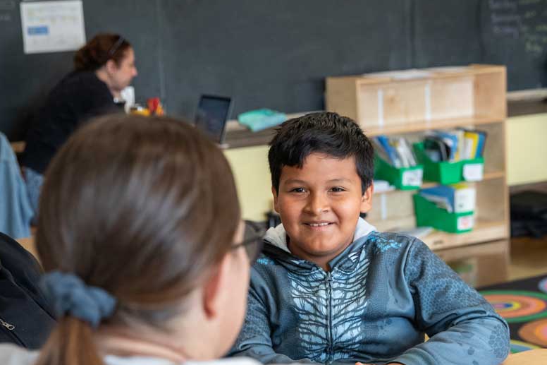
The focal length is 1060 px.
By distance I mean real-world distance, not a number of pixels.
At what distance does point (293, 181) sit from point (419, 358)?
46cm

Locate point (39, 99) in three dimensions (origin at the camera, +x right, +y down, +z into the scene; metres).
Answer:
(-1.12, -0.40, 5.20)

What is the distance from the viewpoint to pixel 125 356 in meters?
0.94

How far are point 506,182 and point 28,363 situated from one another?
17.0 ft

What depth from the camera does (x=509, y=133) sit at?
641 centimetres

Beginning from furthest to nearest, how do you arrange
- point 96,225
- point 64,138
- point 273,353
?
1. point 64,138
2. point 273,353
3. point 96,225

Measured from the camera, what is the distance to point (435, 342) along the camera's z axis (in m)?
1.80

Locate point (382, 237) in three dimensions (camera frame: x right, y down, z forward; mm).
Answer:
(210, 106, 2038)

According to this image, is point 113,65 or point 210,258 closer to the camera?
point 210,258

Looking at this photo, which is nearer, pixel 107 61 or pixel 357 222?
pixel 357 222

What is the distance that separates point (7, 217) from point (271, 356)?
303cm

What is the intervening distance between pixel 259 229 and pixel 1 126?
168 inches

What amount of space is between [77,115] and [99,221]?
3996mm

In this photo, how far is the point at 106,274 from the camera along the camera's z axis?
36.1 inches

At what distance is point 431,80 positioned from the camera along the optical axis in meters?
5.92

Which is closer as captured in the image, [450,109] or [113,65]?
[113,65]

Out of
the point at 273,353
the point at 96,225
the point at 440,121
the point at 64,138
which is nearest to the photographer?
the point at 96,225

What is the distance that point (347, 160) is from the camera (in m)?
2.05

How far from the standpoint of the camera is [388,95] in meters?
5.85

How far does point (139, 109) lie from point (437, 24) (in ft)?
6.41

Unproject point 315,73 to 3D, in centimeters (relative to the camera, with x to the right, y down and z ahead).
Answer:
(23, -60, 586)

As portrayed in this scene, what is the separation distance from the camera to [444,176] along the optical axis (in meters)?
5.72

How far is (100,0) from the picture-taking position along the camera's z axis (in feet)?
17.3
